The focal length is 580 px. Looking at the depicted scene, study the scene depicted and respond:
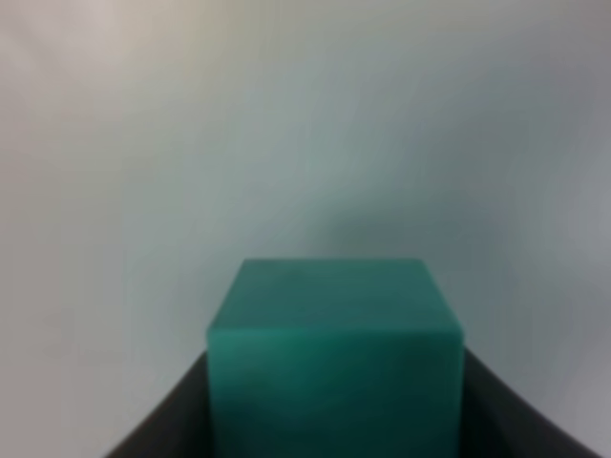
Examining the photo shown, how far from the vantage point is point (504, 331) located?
0.232 meters

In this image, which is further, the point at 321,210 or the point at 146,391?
the point at 321,210

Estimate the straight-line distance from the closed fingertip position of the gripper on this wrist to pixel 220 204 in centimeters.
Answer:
9.8

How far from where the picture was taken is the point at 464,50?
0.196 metres

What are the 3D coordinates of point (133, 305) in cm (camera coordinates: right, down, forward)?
(-6.3, 2.8, 21.2)

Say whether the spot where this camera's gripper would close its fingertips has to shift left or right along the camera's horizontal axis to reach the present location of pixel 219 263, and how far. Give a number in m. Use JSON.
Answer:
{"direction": "left", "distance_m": 0.035}

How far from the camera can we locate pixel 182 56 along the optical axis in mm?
188

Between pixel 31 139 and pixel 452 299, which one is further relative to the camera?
pixel 452 299

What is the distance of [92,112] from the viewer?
190 millimetres

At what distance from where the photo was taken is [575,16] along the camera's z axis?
0.197 meters

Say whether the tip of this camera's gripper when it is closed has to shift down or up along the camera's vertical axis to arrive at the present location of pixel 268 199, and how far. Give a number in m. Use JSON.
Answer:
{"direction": "up", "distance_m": 0.040}

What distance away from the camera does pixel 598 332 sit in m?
0.236

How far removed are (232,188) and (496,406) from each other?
0.122 metres

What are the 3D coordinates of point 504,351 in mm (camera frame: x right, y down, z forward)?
(78, 48, 233)

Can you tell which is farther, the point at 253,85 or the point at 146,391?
the point at 253,85

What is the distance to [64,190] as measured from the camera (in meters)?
0.197

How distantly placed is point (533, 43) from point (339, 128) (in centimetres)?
7.1

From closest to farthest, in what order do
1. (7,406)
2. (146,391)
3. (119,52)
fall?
1. (146,391)
2. (119,52)
3. (7,406)

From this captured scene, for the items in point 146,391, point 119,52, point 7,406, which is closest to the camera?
point 146,391

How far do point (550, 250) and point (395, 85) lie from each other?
0.288 feet

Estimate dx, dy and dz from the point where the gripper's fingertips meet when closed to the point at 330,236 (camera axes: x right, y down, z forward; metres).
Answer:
(0.006, -0.028, 0.092)

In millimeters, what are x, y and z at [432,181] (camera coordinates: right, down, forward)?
(45, -17, 209)

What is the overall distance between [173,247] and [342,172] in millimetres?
66

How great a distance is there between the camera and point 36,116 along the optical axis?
0.620 feet

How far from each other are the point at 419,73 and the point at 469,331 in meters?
0.102

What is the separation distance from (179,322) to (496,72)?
0.470 feet

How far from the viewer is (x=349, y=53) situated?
0.193 metres
